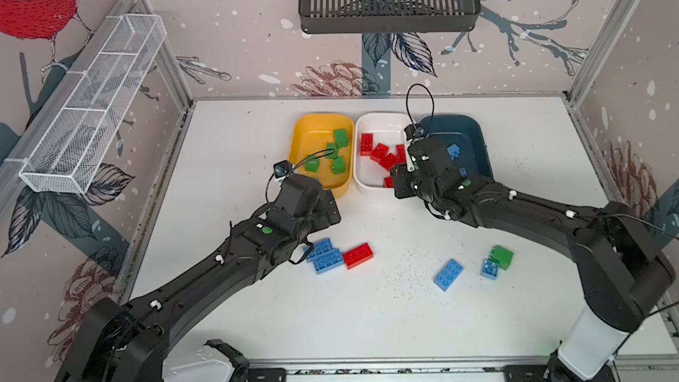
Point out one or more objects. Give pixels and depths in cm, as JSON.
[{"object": "red lego", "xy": [362, 253], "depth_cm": 90.8}, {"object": "green lego", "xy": [503, 257], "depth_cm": 88.9}]
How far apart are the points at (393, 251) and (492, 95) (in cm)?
62.4
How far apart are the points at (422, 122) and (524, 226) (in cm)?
55.4
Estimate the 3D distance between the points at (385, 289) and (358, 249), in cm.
10.3
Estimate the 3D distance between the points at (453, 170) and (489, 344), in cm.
38.3
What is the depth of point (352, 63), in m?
1.199
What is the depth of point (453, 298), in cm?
86.2
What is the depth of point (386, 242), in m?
0.939
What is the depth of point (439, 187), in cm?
70.0
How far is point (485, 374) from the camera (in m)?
0.783
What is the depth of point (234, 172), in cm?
106.9
